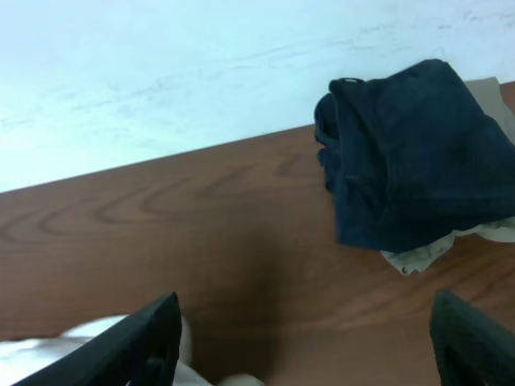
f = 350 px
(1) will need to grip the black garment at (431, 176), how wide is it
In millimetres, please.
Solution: Close to 232 millimetres.
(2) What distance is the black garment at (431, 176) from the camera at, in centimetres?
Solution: I'd say 42.7 centimetres.
